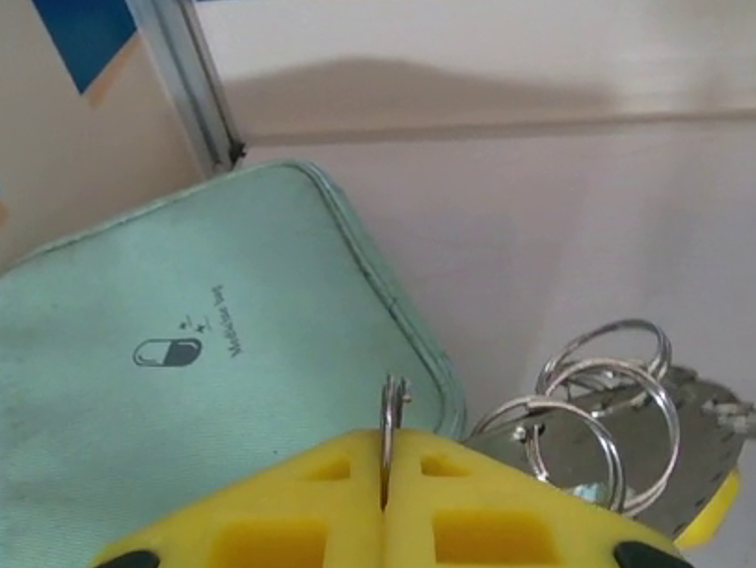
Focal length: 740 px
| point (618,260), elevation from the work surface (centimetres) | 0.0 |
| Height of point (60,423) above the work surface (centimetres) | 8.9 |
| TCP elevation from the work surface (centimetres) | 28.6 |
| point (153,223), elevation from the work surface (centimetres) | 9.3 |
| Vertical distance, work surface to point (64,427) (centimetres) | 8.9 |
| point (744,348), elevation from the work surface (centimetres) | 0.0 |
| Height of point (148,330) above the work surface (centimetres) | 8.8 |
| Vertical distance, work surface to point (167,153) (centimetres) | 2.2 |
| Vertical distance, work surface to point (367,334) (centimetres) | 9.0 |
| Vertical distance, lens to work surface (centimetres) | 37.2 |
